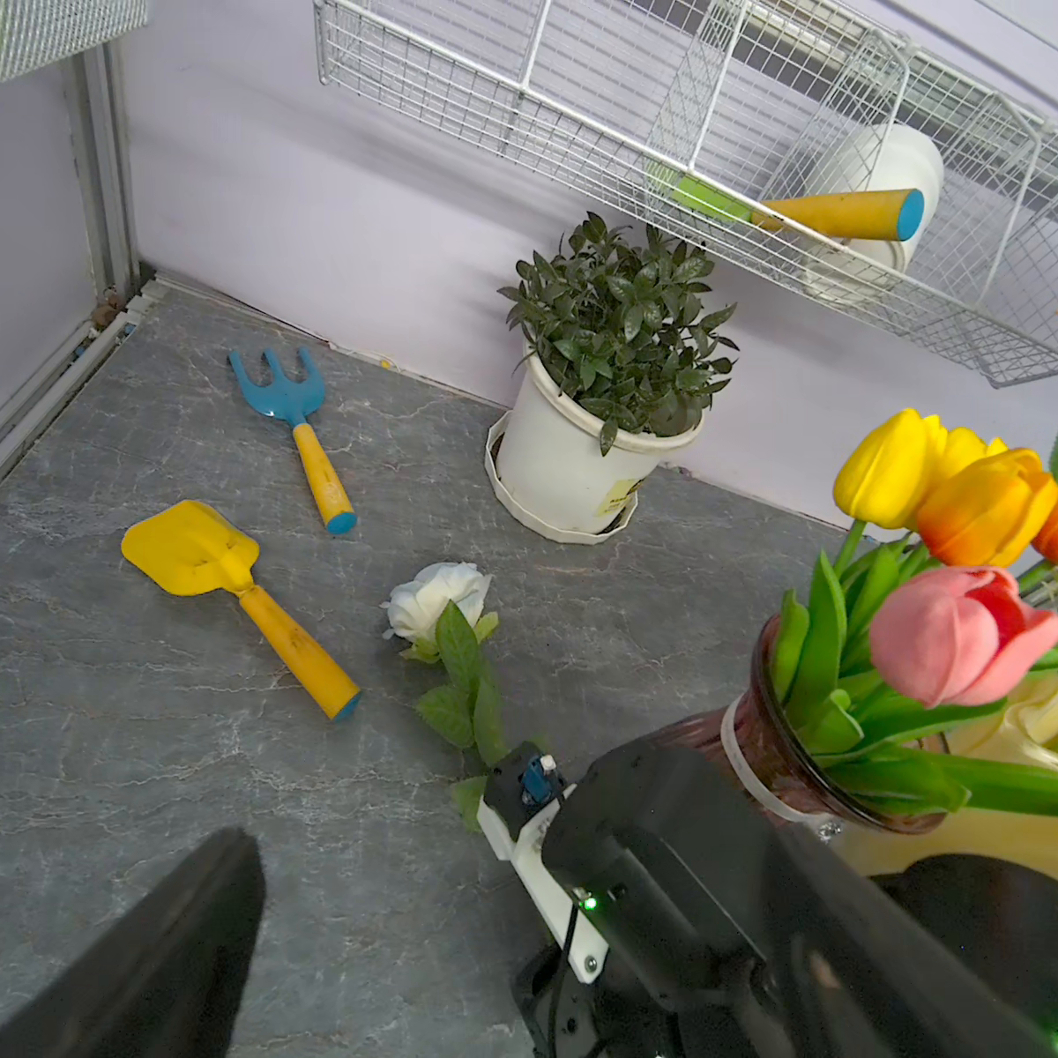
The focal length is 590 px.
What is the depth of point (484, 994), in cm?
33.8
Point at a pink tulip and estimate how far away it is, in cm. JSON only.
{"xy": [961, 637], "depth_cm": 16.3}
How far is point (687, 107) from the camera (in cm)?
47.4
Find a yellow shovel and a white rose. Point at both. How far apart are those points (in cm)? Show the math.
Yellow shovel: at (197, 556), depth ≈ 40.6 cm
White rose: at (450, 582), depth ≈ 42.0 cm
Offset across the image ≈ 17.3 cm
Depth offset = 42.0 − 40.6 = 1.4 cm
Total distance = √(offset across the image² + depth offset²) = √(17.3² + 1.4²) = 17.4 cm
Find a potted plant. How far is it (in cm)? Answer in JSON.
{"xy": [626, 372], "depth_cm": 47.5}
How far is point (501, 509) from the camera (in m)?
0.567
